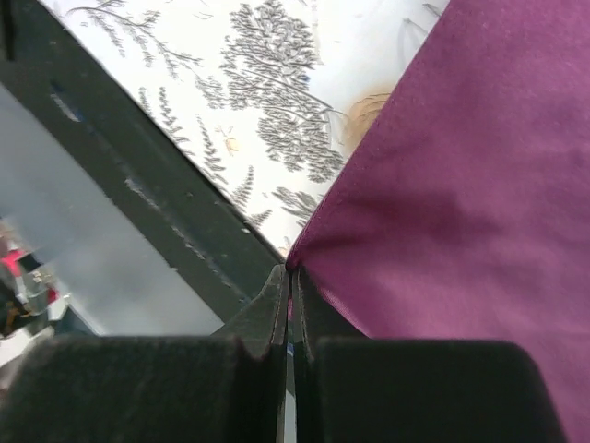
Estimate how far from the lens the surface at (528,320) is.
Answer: About 15.7 centimetres from the camera.
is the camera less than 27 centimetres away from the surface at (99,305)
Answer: No
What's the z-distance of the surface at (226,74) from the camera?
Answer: Close to 18.0 centimetres.
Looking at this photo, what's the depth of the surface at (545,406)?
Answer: 3.0 centimetres from the camera.
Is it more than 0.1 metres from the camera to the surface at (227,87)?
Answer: Yes
